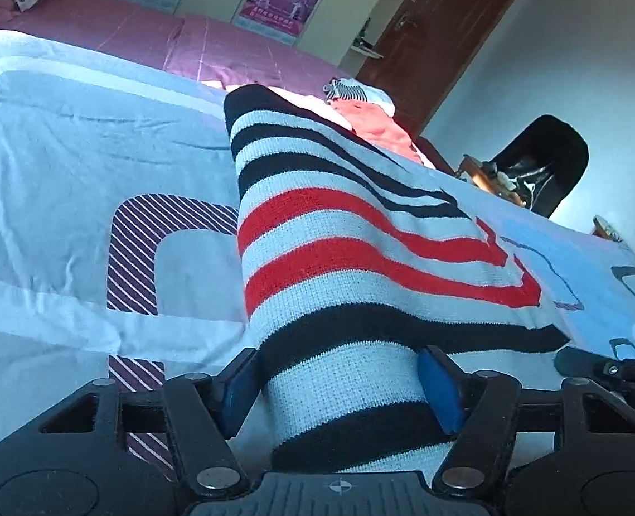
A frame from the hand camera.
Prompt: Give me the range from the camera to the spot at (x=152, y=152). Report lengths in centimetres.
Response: About 25.3 centimetres.

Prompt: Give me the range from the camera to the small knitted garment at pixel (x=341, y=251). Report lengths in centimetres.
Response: About 17.9 centimetres.

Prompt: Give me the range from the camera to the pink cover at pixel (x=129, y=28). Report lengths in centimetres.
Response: About 123.4 centimetres.

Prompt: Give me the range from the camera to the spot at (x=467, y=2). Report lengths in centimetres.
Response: About 271.6 centimetres.

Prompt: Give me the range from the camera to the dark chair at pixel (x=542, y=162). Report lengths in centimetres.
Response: About 238.3 centimetres.

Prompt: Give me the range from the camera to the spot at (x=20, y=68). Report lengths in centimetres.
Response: About 23.7 centimetres.

